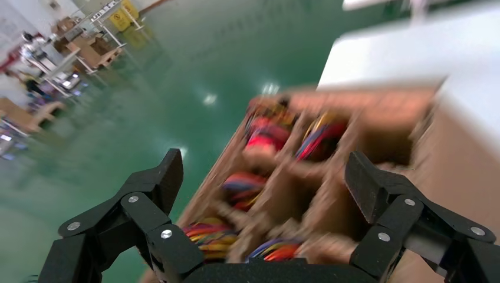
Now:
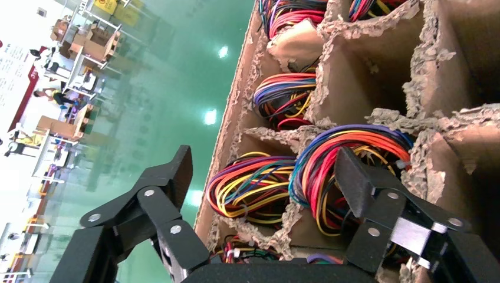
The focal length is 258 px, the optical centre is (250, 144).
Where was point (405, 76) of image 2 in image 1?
hidden
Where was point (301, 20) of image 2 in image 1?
[268, 146]
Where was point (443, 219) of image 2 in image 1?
on the gripper
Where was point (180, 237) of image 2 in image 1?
on the gripper
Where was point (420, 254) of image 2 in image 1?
on the gripper
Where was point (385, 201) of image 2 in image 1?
on the gripper
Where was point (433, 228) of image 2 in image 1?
on the gripper
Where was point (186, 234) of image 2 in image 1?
on the gripper
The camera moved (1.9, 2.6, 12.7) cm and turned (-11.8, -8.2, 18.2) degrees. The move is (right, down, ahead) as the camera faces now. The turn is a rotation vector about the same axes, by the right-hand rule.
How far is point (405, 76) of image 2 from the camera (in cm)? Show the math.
In image 1: hidden, so can't triangulate
Estimated depth ≈ 24.8 cm
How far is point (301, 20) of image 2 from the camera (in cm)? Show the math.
In image 1: (268, 146)
Lens distortion: small
Corrected for the turn = (268, 146) rotated by (11.8, 8.2, -18.2) degrees = (297, 80)
Disparity in y = 80 - 20 = 60 px
Pixels from centre = 80 - 144 = -64 px
Depth = (focal length · move down - pixels from centre · move ahead) / disparity = (258 · 2.6 - (-64) · 12.7) / 60 = (670.8 - (-812.8)) / 60 = 1483.6 / 60 = 24.7 cm
